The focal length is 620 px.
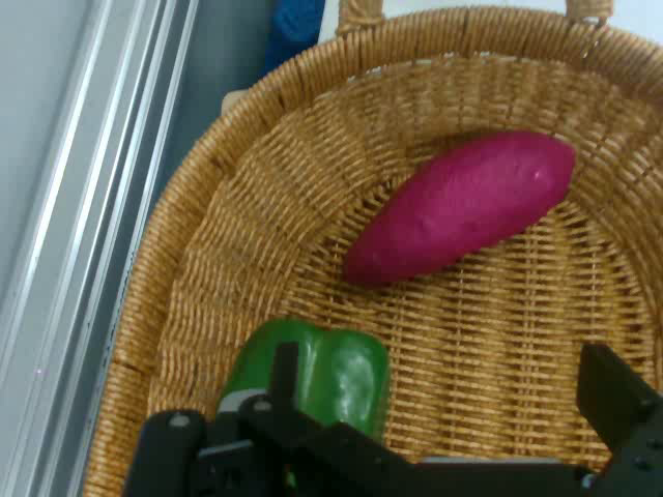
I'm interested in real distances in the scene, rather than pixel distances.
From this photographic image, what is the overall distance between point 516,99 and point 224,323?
17.5 cm

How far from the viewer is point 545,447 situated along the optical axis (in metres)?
0.286

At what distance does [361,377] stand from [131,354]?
0.101 metres

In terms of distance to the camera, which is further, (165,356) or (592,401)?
(165,356)

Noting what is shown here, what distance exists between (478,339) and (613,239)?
79mm

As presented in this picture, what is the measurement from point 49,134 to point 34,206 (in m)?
0.053

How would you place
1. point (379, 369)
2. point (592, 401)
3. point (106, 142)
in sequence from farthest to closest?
point (106, 142) → point (379, 369) → point (592, 401)

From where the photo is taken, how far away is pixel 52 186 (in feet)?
1.309

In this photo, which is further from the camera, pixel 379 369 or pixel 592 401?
pixel 379 369

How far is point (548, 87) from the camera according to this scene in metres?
0.282

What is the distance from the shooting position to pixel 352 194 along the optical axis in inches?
12.92

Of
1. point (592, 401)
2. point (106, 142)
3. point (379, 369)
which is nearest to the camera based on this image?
point (592, 401)

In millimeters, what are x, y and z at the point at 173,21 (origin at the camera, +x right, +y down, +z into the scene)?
(-113, -161, 448)

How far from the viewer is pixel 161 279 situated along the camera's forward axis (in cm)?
28.9

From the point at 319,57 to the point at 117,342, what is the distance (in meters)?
0.155

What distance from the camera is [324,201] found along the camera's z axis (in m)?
0.326

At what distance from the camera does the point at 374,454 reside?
4.29 inches

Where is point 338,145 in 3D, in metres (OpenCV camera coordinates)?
(0.003, -0.052, 0.319)

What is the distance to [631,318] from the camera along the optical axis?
0.296 meters

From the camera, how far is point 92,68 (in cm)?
42.9

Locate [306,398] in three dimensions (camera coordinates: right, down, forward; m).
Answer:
(-0.011, 0.061, 0.253)

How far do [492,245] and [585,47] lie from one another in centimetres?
10.2

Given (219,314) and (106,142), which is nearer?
(219,314)
